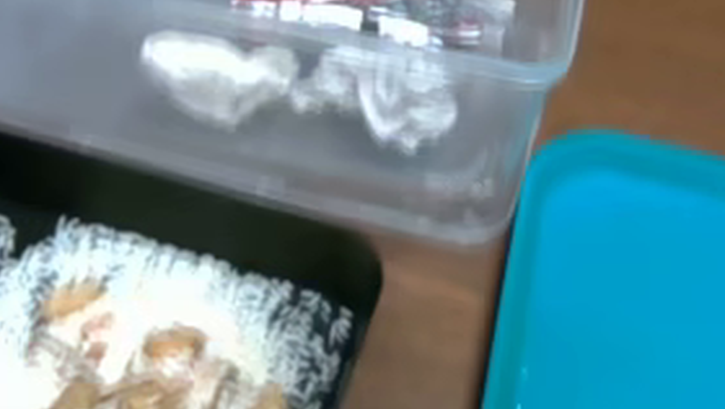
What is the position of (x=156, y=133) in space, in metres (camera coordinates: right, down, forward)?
(-0.095, -0.034, 0.413)

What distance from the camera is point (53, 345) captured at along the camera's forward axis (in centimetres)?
34.1

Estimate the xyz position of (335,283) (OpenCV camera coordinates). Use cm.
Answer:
(-1.0, 3.3, 36.2)

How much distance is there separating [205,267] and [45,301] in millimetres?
62

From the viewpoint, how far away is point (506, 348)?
1.158 ft

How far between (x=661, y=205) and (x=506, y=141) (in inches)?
4.29

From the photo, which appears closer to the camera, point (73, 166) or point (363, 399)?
point (363, 399)

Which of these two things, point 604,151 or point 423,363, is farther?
point 604,151

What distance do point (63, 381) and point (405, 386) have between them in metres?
0.128

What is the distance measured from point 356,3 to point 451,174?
104 mm

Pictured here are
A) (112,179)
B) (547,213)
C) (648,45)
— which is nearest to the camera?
(112,179)

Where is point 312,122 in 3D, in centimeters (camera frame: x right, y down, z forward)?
(-2.3, -3.9, 41.2)

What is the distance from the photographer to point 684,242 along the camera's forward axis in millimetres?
401

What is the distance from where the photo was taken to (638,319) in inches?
14.63

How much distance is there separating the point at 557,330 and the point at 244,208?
0.474 feet

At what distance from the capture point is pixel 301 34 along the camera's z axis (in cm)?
32.7

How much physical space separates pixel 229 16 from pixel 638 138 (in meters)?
0.218

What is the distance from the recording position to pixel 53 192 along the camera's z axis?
379mm

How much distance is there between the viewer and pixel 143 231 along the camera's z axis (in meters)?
0.378

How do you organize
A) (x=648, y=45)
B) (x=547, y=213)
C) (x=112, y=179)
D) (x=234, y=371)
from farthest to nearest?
(x=648, y=45) > (x=547, y=213) > (x=112, y=179) > (x=234, y=371)

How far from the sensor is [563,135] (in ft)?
1.372

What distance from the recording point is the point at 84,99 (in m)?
0.410

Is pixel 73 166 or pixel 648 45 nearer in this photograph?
pixel 73 166
